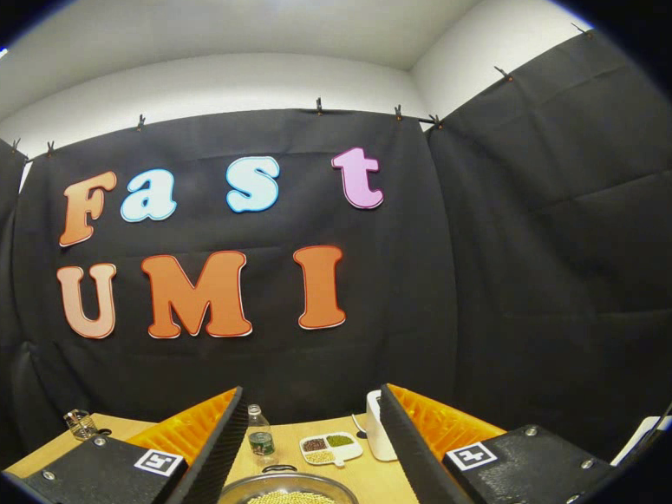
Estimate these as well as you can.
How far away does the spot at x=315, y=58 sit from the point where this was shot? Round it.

About 137 cm.

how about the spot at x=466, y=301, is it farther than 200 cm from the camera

No

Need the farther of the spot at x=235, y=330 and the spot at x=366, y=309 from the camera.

Farther: the spot at x=366, y=309

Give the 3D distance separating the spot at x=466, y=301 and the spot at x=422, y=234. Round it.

About 34 cm.

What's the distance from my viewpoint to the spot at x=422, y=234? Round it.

Depth: 105 cm.

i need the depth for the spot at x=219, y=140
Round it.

Roughly 92 cm from the viewpoint.

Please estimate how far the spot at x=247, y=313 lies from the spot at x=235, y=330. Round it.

Just about 7 cm.

